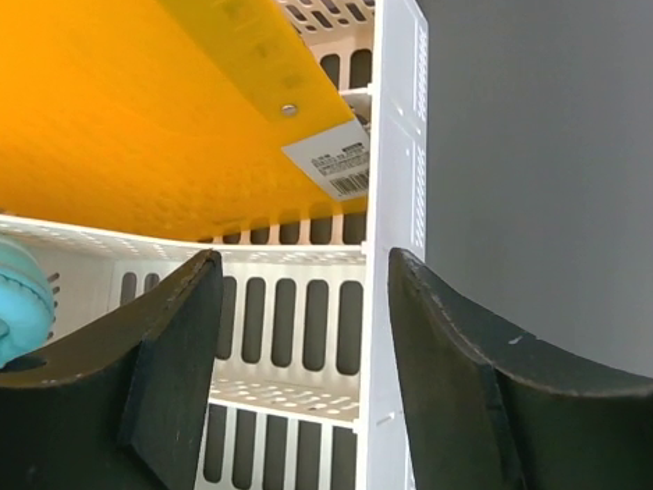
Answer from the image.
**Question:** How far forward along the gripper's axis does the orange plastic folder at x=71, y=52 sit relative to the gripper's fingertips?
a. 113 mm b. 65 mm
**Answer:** a

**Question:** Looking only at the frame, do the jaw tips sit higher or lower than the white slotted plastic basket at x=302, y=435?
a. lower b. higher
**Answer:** b

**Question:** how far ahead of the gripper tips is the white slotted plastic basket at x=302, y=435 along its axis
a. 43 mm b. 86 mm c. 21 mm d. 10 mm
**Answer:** c

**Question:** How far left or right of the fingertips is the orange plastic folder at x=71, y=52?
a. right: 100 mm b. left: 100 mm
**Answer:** b

